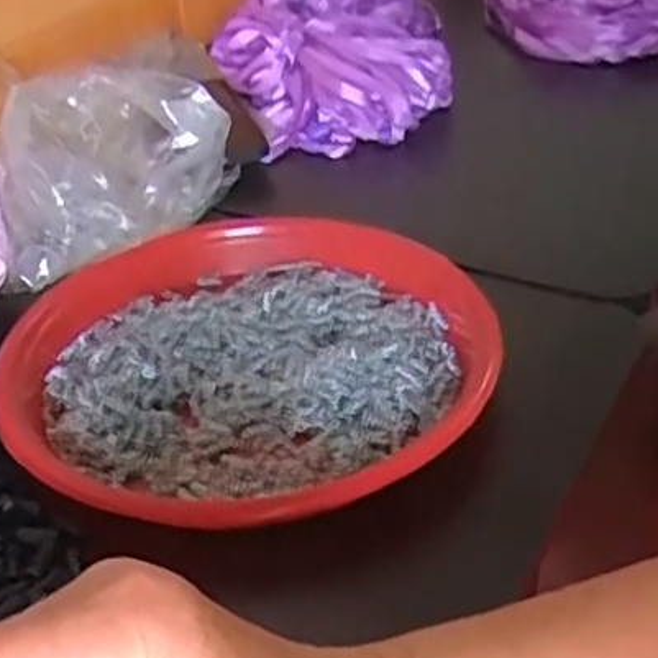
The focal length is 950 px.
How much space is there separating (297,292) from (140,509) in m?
0.181

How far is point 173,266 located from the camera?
0.560 metres

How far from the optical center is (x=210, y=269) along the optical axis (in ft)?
1.853

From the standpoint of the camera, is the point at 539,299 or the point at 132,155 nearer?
the point at 539,299

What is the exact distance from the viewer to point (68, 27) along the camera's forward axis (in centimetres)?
78.6

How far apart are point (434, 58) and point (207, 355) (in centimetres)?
35.9

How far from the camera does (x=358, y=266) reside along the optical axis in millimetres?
552

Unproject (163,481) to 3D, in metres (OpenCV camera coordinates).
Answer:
(-0.072, 0.067, 0.415)

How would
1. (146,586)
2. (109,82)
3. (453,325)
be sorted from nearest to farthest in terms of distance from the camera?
(146,586)
(453,325)
(109,82)

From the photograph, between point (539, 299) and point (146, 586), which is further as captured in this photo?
point (539, 299)

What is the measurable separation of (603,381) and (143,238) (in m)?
0.281

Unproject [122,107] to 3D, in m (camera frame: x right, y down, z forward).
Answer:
(-0.129, -0.138, 0.608)

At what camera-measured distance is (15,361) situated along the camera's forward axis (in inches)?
17.82

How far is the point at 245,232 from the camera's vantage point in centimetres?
56.2

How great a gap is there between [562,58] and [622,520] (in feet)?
2.358

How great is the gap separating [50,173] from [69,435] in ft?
0.489

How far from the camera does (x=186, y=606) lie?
0.722ft

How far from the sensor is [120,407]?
445 mm

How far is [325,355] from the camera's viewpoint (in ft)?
1.497

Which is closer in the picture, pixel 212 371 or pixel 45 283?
pixel 212 371

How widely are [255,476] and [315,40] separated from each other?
1.410 feet

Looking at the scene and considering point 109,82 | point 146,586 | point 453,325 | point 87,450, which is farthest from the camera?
point 109,82

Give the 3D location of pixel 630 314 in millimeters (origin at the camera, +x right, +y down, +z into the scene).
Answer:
(167, -8, 523)
